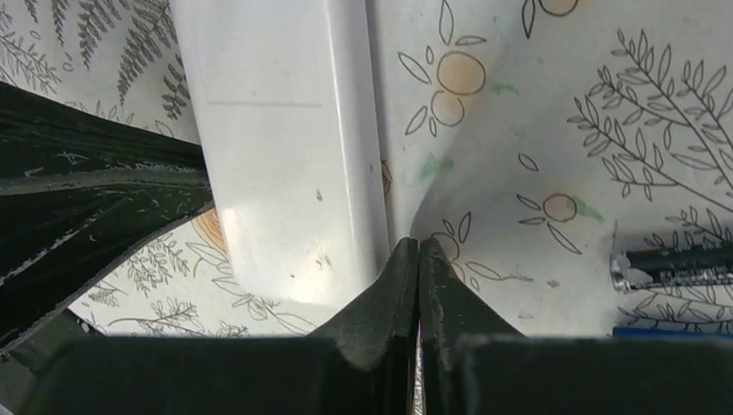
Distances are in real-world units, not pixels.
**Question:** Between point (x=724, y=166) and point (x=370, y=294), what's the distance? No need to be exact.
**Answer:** about 8 cm

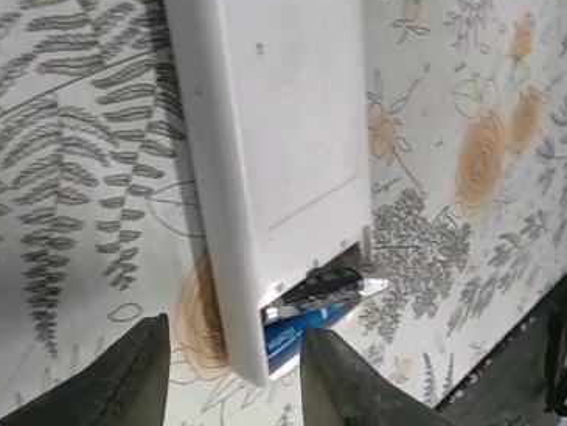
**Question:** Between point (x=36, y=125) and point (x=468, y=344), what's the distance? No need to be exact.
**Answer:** about 25 cm

